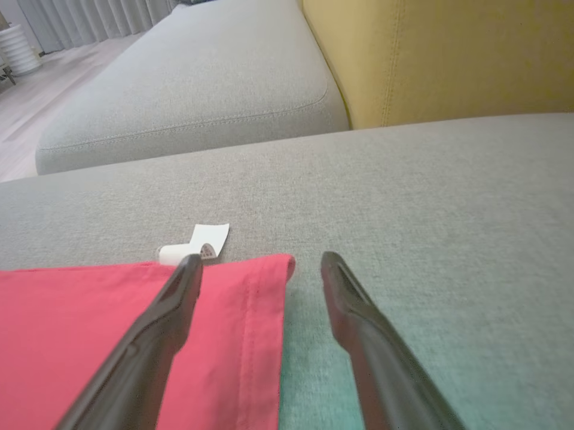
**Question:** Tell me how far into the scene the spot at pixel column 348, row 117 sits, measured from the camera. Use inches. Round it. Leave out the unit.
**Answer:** 20

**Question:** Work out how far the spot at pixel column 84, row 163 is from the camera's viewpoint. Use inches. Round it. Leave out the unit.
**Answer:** 18

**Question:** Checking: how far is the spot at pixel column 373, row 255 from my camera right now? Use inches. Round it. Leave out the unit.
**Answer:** 7

